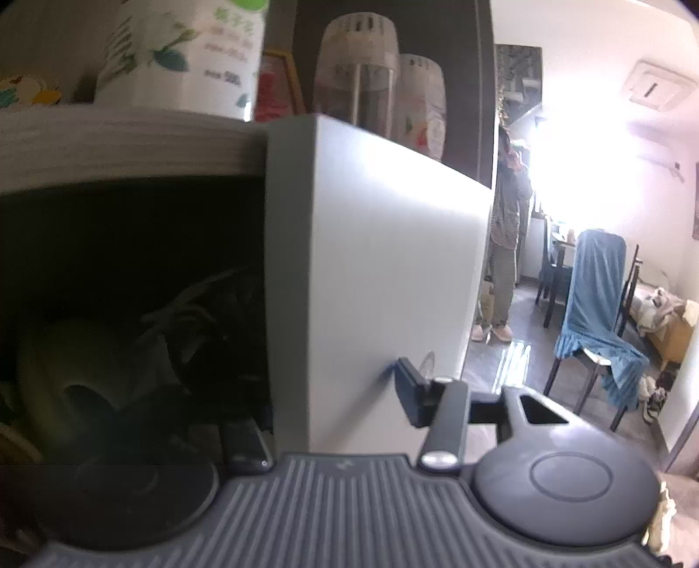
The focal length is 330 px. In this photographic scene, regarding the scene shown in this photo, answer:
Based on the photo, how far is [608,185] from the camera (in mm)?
2430

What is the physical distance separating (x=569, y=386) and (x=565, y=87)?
2.85 meters

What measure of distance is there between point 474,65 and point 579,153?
340.2 centimetres

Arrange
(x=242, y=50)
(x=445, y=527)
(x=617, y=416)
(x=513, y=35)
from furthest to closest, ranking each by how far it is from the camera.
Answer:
(x=513, y=35), (x=617, y=416), (x=242, y=50), (x=445, y=527)

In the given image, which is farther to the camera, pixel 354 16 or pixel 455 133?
pixel 455 133

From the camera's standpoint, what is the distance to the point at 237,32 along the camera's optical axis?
0.306 feet

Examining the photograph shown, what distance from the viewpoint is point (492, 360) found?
6.259 ft

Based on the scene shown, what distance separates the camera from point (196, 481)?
5.1 cm

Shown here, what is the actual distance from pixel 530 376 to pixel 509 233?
1.06m

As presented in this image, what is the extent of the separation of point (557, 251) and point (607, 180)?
1.14 meters

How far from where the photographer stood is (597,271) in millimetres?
1312

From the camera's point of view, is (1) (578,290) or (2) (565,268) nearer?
(1) (578,290)

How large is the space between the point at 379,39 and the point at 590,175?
3551 millimetres

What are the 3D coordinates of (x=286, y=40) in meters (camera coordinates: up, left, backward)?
(0.443, 0.113, -0.443)

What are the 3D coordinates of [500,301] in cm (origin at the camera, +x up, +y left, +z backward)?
(-7.4, -112.6, -227.2)

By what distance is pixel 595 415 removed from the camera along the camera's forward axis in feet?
4.21

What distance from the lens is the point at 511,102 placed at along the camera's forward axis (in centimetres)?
267.4

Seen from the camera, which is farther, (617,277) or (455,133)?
(617,277)

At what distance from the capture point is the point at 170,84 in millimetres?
83

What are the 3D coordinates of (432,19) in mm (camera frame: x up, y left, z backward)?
(393, -119, -338)

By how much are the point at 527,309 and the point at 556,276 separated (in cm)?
44.7

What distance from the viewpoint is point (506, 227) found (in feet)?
7.11

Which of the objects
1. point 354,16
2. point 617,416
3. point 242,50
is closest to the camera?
point 242,50
